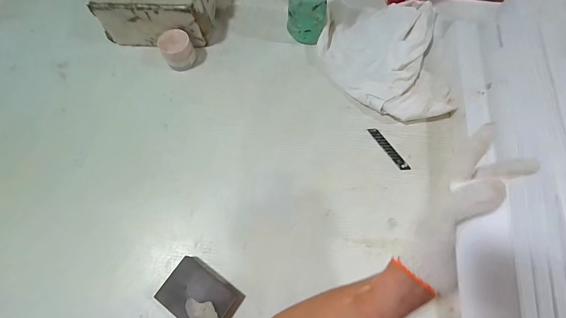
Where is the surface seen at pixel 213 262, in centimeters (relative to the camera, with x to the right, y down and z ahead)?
(-11.2, 16.6, 44.3)

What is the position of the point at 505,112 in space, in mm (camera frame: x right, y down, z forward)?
(371, -77, 462)

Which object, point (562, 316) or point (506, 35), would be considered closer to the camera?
point (562, 316)

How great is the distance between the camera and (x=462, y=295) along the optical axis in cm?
24.5

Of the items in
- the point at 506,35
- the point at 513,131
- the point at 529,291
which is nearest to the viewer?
the point at 529,291

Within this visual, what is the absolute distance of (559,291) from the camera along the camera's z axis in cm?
23.9

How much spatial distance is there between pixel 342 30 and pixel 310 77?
0.127 metres

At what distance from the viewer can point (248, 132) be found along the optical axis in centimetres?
53.4

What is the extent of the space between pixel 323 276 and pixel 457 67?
17.82 inches

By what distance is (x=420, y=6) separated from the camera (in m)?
0.569

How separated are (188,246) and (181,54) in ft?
1.213

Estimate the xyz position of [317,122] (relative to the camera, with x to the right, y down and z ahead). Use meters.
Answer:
(0.065, -0.069, 0.532)

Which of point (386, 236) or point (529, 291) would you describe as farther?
point (386, 236)

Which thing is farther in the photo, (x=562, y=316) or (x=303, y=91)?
(x=303, y=91)

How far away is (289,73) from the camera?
1.908ft

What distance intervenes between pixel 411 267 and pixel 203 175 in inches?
14.06

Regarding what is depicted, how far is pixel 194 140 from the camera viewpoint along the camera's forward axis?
513 mm

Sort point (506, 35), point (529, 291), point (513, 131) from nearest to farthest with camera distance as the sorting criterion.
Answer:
point (529, 291), point (513, 131), point (506, 35)

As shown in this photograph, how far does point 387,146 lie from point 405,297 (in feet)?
0.957

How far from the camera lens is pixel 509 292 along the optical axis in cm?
21.8

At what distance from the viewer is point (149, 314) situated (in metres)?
0.421

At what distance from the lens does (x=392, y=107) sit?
502 millimetres

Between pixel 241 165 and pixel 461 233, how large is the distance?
35.6 centimetres
